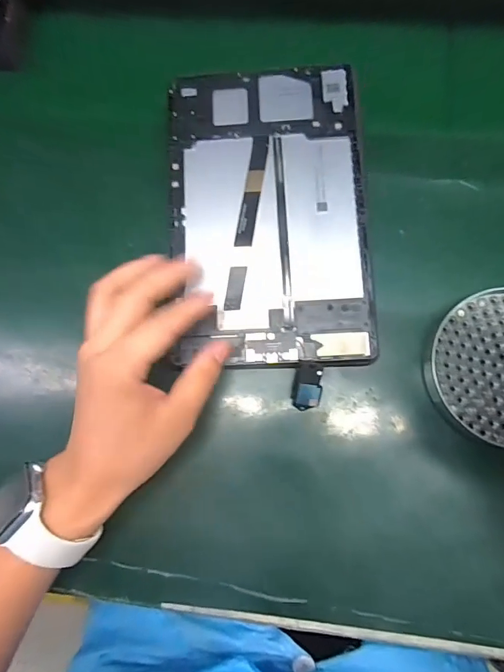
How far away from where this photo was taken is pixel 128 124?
0.421 metres

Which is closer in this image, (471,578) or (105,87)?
(471,578)

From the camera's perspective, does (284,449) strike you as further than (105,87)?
No

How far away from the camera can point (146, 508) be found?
1.008ft

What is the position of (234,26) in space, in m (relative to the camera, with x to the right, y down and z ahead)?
(-0.021, -0.371, 0.509)

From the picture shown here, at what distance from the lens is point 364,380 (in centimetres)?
32.1

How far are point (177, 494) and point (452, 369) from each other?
22.6 cm

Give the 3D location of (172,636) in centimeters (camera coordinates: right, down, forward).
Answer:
(-7.8, 29.2, 39.4)

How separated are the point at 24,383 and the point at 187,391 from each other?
15.4 cm

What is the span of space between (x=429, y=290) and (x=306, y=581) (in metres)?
0.237

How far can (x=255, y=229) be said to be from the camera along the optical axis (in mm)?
321

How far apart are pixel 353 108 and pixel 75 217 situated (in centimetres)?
26.7

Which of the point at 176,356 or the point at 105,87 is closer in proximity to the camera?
the point at 176,356

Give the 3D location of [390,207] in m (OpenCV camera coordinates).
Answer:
(0.114, -0.106, 0.346)

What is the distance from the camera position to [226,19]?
520 mm

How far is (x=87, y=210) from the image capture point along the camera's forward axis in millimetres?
404

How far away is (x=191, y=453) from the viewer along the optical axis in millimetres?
314

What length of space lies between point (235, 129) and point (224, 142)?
0.015 m

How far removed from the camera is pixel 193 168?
0.332 m

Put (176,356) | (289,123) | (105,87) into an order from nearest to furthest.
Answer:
(176,356) < (289,123) < (105,87)

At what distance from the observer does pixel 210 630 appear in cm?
39.2

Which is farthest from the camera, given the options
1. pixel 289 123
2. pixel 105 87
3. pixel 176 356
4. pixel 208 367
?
pixel 105 87

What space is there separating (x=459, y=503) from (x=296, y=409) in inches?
5.64
